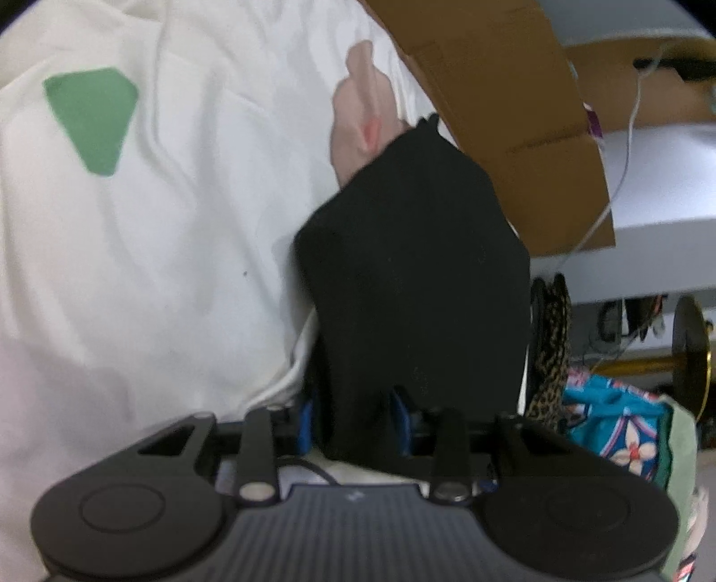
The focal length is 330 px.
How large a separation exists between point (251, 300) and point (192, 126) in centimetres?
7.8

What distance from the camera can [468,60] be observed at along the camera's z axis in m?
0.34

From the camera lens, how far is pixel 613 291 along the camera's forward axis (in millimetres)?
583

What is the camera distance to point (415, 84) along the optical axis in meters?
0.30

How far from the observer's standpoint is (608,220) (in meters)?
0.43

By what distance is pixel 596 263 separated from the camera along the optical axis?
1.786 ft

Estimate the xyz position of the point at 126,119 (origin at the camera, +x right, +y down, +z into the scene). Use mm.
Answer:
(-85, -72, 85)

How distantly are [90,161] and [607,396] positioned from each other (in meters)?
0.82

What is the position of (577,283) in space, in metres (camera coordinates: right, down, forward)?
(0.481, -0.066, 0.606)

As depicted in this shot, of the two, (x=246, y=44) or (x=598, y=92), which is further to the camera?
(x=598, y=92)

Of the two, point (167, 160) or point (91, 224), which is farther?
point (167, 160)

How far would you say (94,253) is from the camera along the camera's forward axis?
7.9 centimetres

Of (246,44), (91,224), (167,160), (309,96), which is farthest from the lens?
(309,96)

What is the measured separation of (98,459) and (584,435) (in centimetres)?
77.8

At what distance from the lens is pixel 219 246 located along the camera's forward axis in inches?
4.63

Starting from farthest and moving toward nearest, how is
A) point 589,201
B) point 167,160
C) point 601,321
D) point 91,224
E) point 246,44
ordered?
point 601,321 > point 589,201 > point 246,44 > point 167,160 > point 91,224

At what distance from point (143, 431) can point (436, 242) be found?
19.8 centimetres

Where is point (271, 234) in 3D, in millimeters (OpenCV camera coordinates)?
(-37, -34, 138)

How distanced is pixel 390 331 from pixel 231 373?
0.09m

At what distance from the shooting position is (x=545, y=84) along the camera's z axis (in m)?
0.32

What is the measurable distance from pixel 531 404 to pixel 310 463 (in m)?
0.44

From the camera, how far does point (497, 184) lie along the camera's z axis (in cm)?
48.3

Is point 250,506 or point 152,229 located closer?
point 250,506
